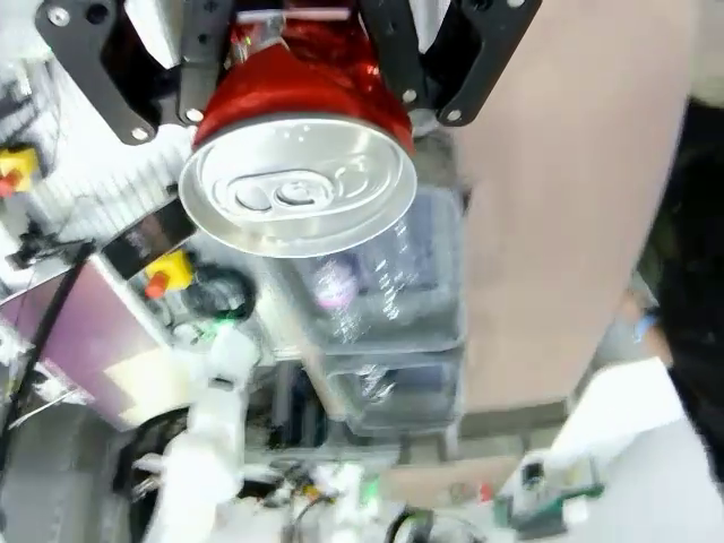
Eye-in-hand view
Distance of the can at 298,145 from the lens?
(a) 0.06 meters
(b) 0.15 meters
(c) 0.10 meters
c
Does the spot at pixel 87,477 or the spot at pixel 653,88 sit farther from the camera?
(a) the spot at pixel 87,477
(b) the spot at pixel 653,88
a
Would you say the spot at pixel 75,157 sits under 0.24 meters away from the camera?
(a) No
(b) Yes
a
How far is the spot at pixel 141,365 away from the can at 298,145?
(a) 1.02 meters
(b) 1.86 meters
a
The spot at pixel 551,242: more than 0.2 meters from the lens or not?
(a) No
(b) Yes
b
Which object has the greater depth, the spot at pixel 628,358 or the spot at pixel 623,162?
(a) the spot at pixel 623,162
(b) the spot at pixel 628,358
b
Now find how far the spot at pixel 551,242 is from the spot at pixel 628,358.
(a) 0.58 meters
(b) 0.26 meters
a
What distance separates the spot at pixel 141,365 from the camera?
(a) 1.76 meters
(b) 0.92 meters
b
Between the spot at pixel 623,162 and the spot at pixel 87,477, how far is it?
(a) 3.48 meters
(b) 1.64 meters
a
